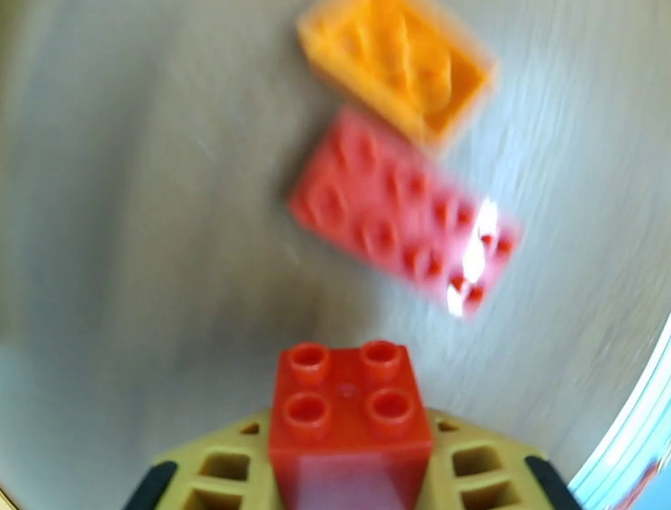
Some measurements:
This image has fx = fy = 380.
Prompt: Give the depth of the spot at <451, 298> relative to the camera.
Response: I'd say 10.6 centimetres.

Prompt: For the log: distance between the spot at <577, 374> and the spot at <23, 190>?
Response: Around 25.2 centimetres.

Prompt: Depth estimate for the spot at <193, 355>, please.
Response: That's 12.5 centimetres.

Prompt: For this image, is the spot at <23, 190> less than 20 centimetres away from the camera? Write 1 for yes and 0 for no.
Response: 1

Prompt: What is the depth value of the spot at <589, 63>?
Response: I'd say 10.7 centimetres.

Prompt: I want the one farther from the camera, the spot at <69, 310> or the spot at <577, 374>.
Response: The spot at <577, 374> is farther.

Prompt: Report the depth value at the spot at <174, 210>.
Response: Maybe 11.3 centimetres.

